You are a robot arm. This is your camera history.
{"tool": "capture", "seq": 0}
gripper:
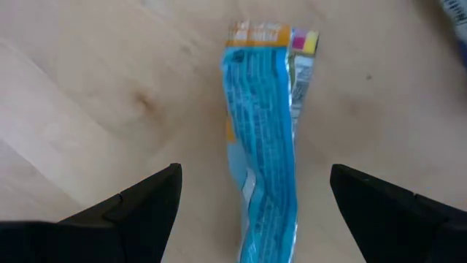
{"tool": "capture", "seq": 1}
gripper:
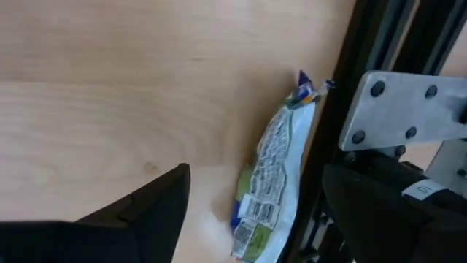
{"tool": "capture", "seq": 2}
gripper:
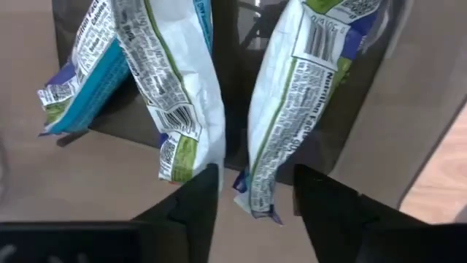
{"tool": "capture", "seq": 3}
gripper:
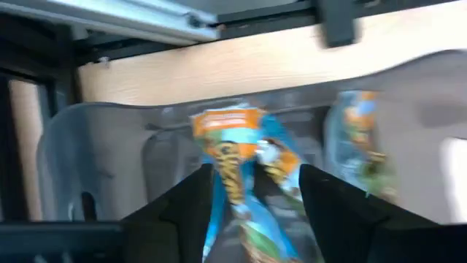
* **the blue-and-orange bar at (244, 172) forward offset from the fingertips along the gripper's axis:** 2.8 cm
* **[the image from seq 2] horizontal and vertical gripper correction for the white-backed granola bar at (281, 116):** right by 0.8 cm and up by 2.8 cm
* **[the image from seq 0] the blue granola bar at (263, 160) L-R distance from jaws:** right by 0.1 cm
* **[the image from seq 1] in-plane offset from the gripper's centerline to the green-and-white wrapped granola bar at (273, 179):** right by 1.4 cm and down by 2.3 cm
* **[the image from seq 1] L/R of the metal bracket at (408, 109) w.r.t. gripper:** right
